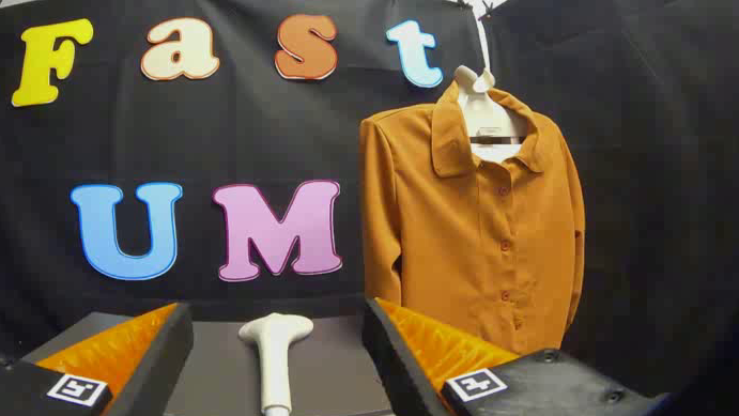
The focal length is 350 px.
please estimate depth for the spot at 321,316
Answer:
994 mm.
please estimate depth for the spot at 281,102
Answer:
947 mm.
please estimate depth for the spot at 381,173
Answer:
506 mm.
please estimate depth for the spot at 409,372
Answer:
99 mm.
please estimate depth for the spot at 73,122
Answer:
687 mm.
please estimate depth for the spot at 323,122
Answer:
1003 mm.
